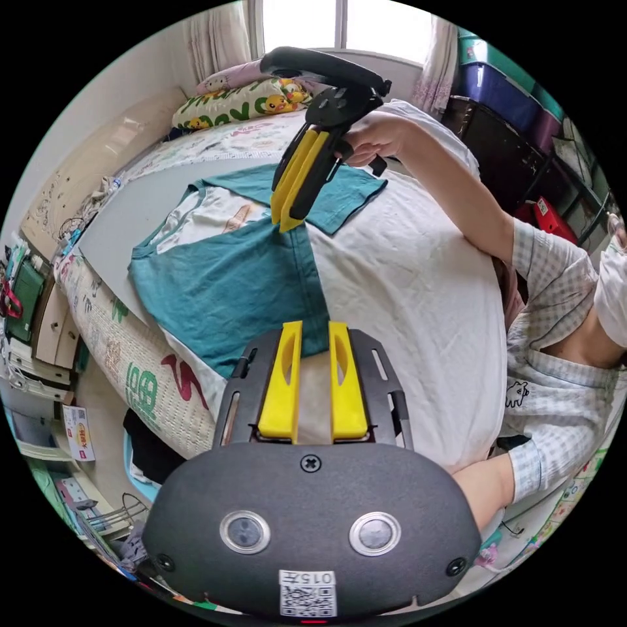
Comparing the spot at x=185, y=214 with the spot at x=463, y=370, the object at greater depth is the spot at x=185, y=214.
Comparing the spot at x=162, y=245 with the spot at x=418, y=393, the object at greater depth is the spot at x=162, y=245.
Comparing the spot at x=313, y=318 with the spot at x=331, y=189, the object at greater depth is the spot at x=331, y=189.
